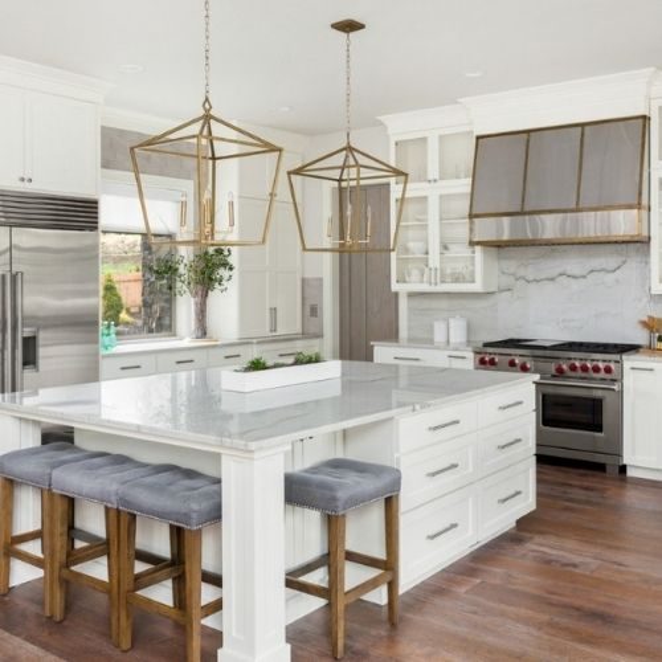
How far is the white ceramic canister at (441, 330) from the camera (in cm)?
659.4
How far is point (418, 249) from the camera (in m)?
6.66
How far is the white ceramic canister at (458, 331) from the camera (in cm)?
652.7
